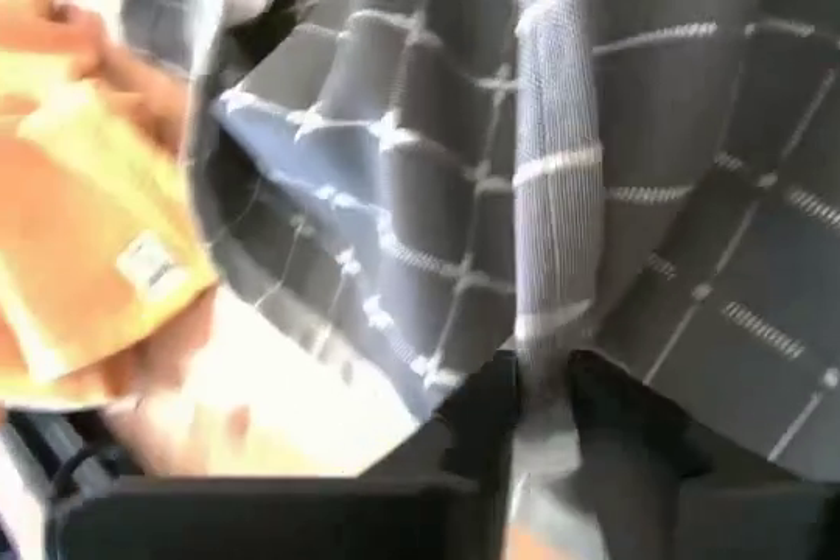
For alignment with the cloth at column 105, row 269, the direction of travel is left.
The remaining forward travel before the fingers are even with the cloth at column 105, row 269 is one hundred forty-nine millimetres.
